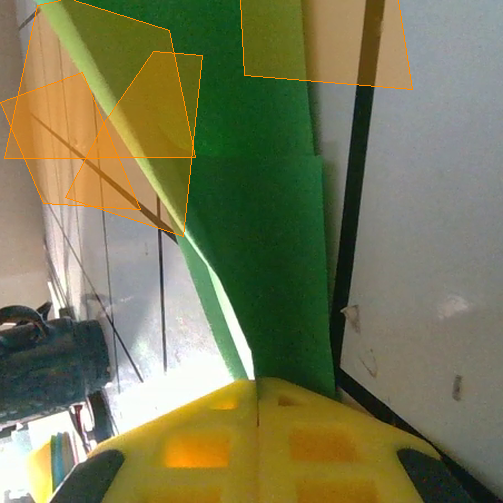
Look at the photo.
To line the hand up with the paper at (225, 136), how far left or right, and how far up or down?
left by 6 mm / up by 52 mm
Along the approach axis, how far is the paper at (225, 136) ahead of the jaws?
roughly 17 mm
